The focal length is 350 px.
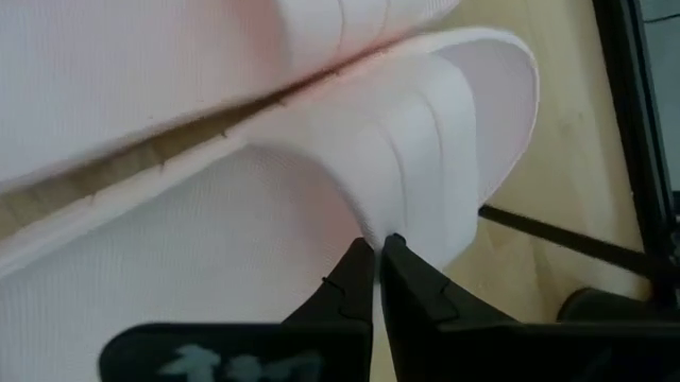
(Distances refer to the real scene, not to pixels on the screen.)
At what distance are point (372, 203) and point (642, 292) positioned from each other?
387mm

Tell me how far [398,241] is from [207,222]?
0.100 meters

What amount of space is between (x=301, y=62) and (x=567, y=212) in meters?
0.269

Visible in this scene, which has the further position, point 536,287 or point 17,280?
point 536,287

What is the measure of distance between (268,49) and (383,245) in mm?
107

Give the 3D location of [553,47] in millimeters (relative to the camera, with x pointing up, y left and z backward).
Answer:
(113, -164, -262)

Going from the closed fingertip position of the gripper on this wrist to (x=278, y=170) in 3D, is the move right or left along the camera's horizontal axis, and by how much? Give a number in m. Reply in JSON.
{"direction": "left", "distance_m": 0.039}

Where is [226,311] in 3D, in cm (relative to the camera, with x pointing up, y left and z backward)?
(-5.9, 5.7, -17.0)

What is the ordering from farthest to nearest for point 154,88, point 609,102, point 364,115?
point 609,102 > point 154,88 > point 364,115

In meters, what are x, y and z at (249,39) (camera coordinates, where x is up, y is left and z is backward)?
(0.069, 0.041, -0.153)

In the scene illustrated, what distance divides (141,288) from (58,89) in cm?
8.9

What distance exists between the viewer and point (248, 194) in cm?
16.3

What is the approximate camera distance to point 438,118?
13.5 cm

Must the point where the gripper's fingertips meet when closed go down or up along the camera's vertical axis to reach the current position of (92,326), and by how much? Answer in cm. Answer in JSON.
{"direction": "down", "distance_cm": 4.0}

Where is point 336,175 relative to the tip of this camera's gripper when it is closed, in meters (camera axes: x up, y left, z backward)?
(0.024, 0.012, -0.001)

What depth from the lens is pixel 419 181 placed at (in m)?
0.131

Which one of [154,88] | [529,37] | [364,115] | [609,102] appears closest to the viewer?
[364,115]

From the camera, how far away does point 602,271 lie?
32.2cm

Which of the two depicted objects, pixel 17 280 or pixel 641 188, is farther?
pixel 641 188

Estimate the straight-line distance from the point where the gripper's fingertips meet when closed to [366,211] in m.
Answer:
0.013

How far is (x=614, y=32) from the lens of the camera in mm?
269

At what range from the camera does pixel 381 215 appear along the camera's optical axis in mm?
116

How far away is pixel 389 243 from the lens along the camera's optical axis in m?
0.097

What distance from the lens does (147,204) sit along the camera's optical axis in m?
0.148

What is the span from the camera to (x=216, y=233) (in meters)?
0.163

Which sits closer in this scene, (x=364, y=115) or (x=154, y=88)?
(x=364, y=115)

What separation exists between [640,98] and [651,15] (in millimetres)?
62
